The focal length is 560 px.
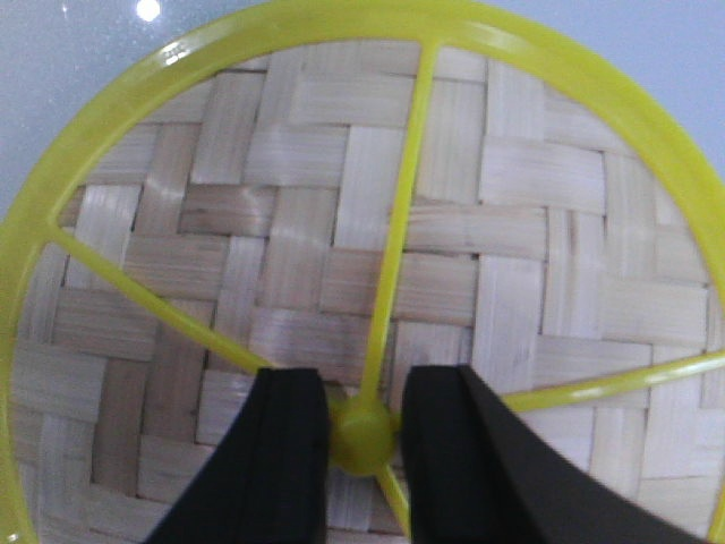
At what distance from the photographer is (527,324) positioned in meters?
0.134

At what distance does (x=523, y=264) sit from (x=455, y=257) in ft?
0.056

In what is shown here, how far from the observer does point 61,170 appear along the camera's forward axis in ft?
0.492

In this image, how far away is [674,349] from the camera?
14.0cm

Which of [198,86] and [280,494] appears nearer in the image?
[280,494]

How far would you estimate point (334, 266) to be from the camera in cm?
13.4

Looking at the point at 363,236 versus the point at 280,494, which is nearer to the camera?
the point at 280,494

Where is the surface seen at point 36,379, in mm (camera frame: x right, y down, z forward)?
(-84, 31, 147)

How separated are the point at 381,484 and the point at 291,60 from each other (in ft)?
0.355

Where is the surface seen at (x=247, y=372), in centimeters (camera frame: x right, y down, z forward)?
(-2.6, 2.7, 13.3)

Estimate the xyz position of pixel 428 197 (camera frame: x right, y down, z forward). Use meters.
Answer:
(0.017, -0.015, 0.136)

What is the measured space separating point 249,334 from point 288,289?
14 millimetres

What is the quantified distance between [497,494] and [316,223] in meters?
0.078

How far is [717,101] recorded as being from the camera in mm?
170

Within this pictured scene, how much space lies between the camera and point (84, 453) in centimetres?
14.3

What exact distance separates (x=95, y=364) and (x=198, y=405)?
30 mm

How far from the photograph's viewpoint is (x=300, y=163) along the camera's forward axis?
140 millimetres

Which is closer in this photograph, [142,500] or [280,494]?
[280,494]

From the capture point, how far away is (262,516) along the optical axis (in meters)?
0.070

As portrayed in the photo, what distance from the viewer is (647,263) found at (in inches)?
5.56

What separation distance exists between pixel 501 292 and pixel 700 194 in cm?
6.1
